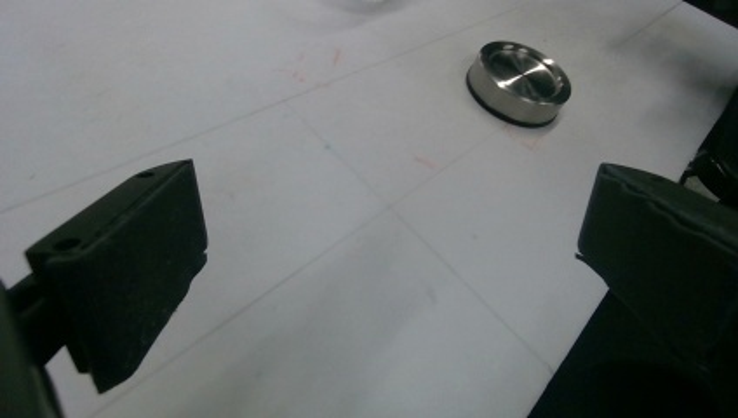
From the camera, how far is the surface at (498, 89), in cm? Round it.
Depth: 25 centimetres.
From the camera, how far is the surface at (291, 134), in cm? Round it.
Depth: 21 centimetres.
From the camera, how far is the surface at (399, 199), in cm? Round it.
Depth: 20 centimetres.
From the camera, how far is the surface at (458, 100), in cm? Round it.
Depth: 26 centimetres.
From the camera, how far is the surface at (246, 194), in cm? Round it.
Depth: 18 centimetres.
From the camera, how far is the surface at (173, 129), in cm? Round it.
Depth: 19 centimetres.
